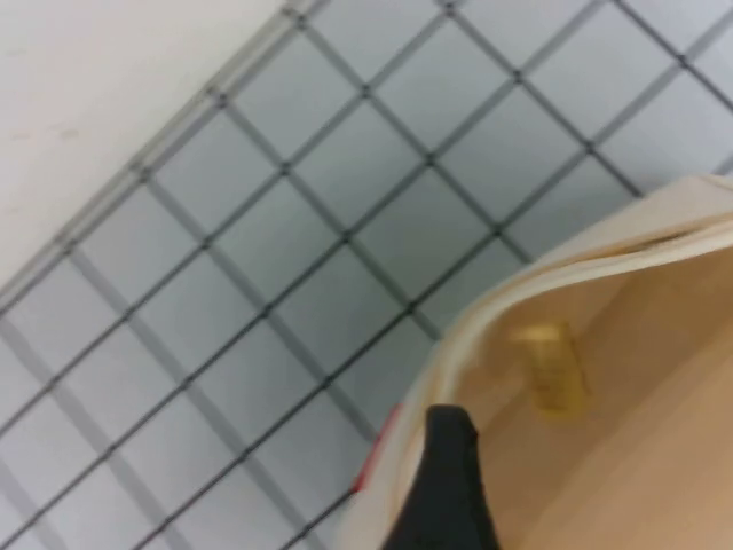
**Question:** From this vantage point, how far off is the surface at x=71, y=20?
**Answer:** Approx. 223 mm

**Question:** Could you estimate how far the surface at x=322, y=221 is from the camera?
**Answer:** Approx. 308 mm

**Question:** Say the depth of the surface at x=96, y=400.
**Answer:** Approx. 321 mm

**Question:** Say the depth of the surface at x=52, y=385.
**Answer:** Approx. 326 mm

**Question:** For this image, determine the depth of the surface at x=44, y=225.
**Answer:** Approx. 296 mm

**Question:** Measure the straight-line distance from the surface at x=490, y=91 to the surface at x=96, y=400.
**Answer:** Approx. 225 mm

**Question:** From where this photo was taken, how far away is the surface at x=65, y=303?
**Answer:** Approx. 327 mm

